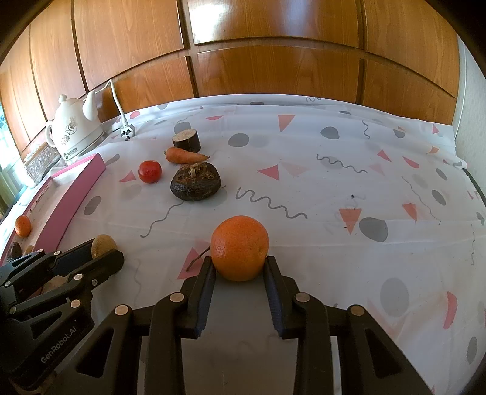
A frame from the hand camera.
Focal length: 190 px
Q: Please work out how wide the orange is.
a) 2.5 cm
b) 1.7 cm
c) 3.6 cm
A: c
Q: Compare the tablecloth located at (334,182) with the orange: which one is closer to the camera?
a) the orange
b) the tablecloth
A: a
